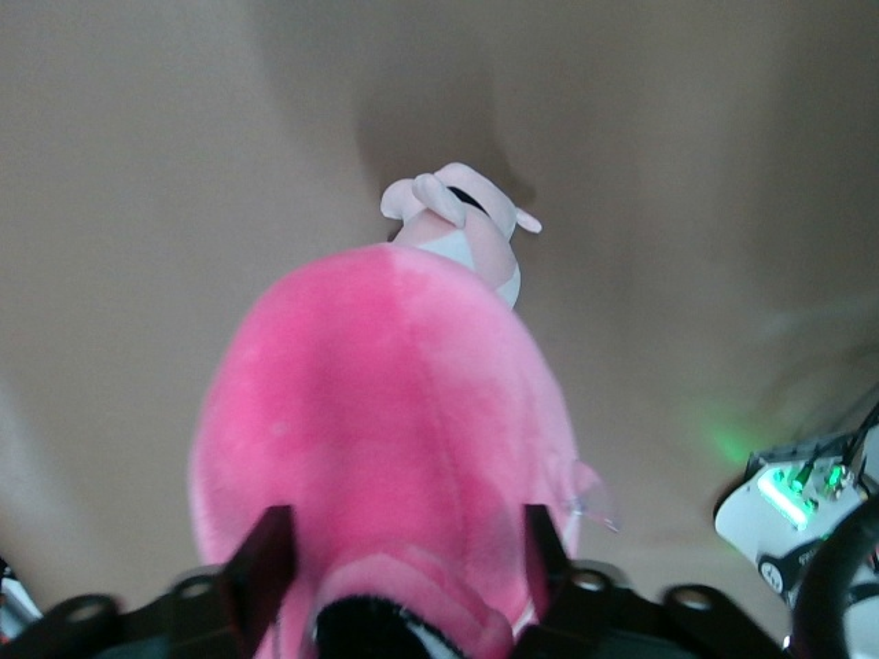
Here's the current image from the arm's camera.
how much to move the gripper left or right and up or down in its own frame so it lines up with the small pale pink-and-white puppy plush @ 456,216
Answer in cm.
right 2.2 centimetres, up 11.5 centimetres
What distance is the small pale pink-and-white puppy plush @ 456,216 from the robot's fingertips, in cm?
24.7 centimetres
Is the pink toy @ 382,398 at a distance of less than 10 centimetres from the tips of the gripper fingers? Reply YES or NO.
YES
